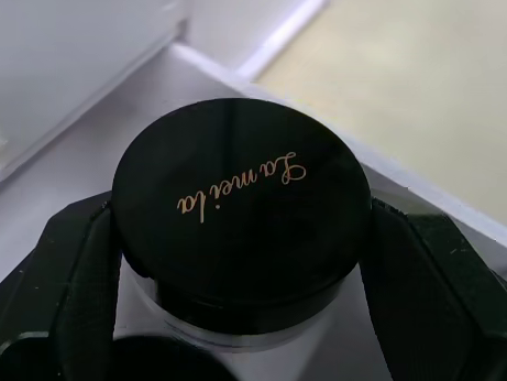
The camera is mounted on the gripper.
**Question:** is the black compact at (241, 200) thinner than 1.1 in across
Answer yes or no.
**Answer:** no

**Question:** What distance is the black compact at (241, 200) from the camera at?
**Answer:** It's about 3.2 in away.

